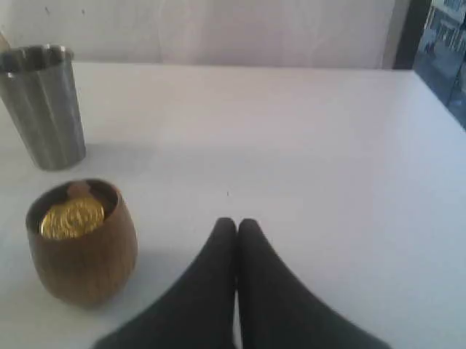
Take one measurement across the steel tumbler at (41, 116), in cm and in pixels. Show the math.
Physical size ≈ 14.5 cm
Opposite edges: (32, 46), (49, 170)
Size in pixels = sqrt((49 - 32)^2 + (170 - 46)^2) = 125 px
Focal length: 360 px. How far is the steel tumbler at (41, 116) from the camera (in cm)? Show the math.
Depth = focal length * physical size / size in pixels = 360 * 14.5 / 125 = 41.8 cm
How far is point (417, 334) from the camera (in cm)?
24.4
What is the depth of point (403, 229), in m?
0.327
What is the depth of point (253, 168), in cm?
40.9
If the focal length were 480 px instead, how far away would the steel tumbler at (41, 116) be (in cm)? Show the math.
Depth = focal length * physical size / size in pixels = 480 * 14.5 / 125 = 55.7 cm
